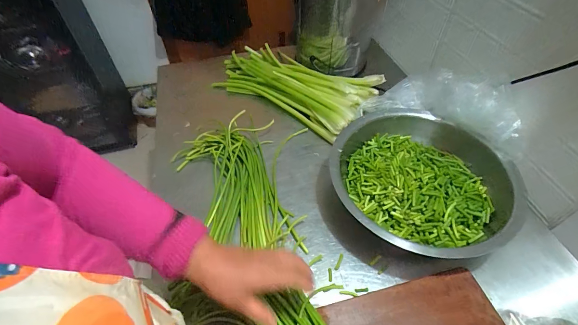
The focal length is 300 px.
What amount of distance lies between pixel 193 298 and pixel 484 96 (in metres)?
0.666

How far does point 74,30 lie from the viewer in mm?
1506

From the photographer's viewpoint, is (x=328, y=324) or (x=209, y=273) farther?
(x=328, y=324)

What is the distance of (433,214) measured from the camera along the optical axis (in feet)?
1.910

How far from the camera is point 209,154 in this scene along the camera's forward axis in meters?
0.767

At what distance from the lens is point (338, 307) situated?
0.509 m

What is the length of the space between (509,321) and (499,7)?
608mm

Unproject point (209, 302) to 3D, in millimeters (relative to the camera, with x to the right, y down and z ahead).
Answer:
(-135, 237, 513)

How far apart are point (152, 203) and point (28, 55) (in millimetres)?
1611

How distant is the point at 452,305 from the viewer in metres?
0.511

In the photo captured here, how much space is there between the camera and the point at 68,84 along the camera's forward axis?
63.99 inches

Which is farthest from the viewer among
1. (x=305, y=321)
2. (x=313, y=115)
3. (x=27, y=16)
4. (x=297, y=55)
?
(x=27, y=16)

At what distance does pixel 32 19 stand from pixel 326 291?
1712mm

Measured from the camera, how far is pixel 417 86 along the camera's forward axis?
74.0 cm

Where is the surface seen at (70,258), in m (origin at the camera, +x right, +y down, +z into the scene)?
(-0.156, 0.069, 0.217)

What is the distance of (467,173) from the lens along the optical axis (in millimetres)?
666

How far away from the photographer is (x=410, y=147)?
0.726 meters

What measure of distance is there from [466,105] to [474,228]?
245 millimetres

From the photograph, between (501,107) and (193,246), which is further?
(501,107)

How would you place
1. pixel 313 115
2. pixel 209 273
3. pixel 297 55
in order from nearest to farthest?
pixel 209 273
pixel 313 115
pixel 297 55

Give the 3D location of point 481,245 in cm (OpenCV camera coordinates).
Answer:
(31.7, 13.7, 50.1)

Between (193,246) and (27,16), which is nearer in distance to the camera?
(193,246)
